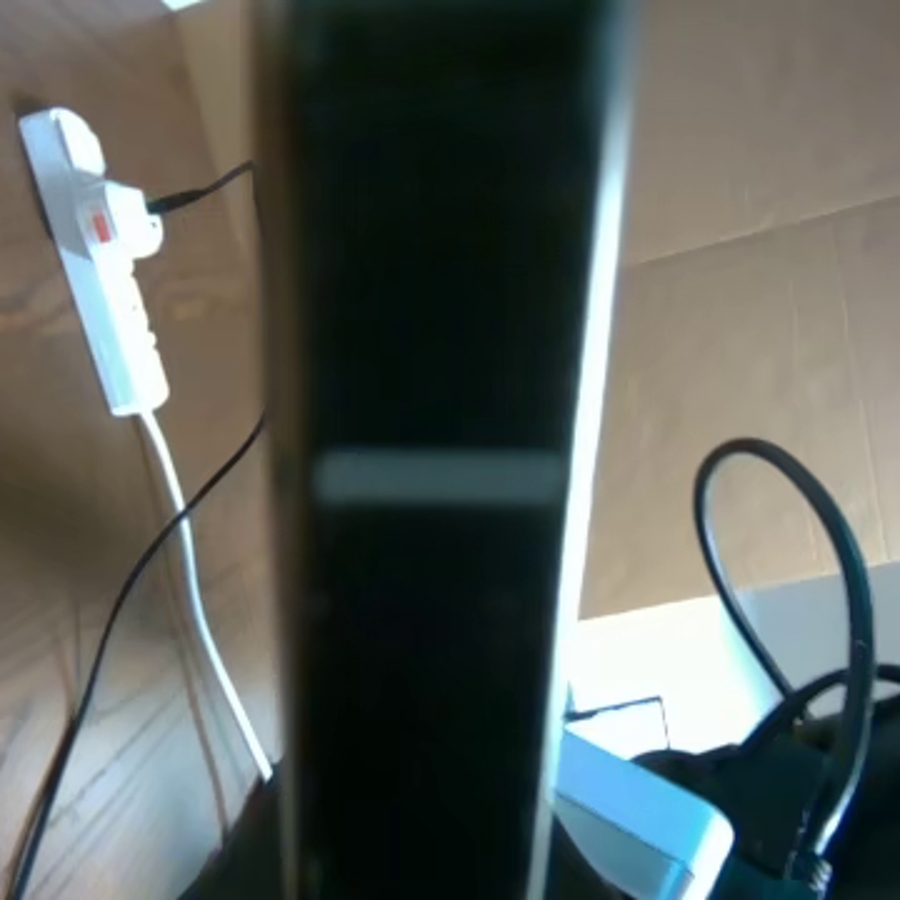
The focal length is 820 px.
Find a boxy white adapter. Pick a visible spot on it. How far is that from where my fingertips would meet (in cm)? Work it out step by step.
Where the fingertips would meet: at (398, 738), depth ≈ 9.5 cm
Boxy white adapter: at (103, 223), depth ≈ 52.4 cm
Ahead = object depth - fingertip depth = 52.4 - 9.5 = 42.9 cm
Right of the fingertips ≈ -19.5 cm
Down from the fingertips ≈ -18.0 cm
Distance = √(ahead² + right² + down²) = √(42.9² + (-19.5)² + (-18.0)²) = 50.4 cm
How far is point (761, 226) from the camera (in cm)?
88.9
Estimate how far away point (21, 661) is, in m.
0.412
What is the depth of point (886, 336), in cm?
88.5
